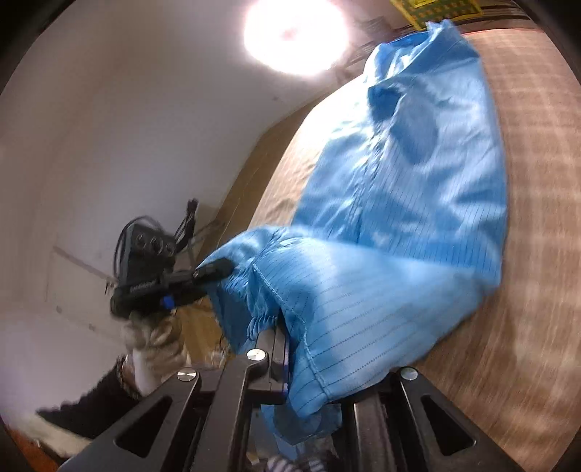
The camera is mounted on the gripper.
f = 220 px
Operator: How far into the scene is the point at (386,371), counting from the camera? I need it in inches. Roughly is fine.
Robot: 3 inches
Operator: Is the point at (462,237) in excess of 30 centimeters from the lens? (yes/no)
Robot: no
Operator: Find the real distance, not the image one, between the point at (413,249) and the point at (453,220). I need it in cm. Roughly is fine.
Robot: 4 centimeters
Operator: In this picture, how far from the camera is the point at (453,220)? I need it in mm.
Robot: 148 millimeters
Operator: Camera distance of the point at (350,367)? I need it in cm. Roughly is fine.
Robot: 7 centimeters
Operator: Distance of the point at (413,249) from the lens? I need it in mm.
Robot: 174 millimeters
